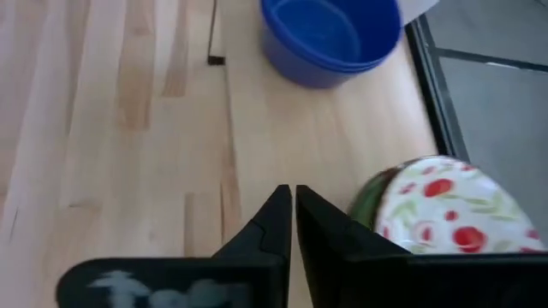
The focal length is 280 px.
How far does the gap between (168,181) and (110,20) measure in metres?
0.246

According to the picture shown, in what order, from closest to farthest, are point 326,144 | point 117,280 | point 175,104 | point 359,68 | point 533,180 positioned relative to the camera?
point 117,280
point 359,68
point 326,144
point 175,104
point 533,180

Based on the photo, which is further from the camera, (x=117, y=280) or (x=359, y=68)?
(x=359, y=68)

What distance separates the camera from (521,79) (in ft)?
6.421

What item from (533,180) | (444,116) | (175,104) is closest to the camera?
(175,104)

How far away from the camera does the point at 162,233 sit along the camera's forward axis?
1.041 ft

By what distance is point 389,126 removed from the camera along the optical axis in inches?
10.53

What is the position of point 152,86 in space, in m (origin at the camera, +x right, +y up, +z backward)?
(-0.160, 0.088, -0.370)

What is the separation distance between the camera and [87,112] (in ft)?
1.105

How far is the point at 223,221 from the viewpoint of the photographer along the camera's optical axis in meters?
0.340

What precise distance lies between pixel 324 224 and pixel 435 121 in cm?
48.9

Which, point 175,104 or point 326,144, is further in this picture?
point 175,104

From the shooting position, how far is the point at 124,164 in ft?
1.082

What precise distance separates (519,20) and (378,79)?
284.7cm

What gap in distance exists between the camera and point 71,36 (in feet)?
1.184

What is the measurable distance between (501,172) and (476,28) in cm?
111.0

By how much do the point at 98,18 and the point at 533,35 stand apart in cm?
301.1

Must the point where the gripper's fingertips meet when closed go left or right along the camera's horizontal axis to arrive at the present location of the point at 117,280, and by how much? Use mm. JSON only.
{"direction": "left", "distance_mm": 30}

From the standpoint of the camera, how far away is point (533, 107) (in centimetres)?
187.6

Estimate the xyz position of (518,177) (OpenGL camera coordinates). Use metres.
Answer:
(1.460, -0.146, -1.637)

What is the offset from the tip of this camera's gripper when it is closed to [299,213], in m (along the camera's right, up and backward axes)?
(-0.002, -0.002, 0.013)

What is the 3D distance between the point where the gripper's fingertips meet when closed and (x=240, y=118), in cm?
13.3

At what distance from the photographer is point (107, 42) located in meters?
0.371

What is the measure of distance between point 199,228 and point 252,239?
286 mm

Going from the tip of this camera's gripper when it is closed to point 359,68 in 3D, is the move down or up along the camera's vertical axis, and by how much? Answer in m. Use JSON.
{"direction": "up", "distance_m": 0.083}

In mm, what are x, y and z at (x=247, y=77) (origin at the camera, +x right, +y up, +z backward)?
(-23, 66, -241)

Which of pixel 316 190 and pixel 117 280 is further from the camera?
pixel 316 190
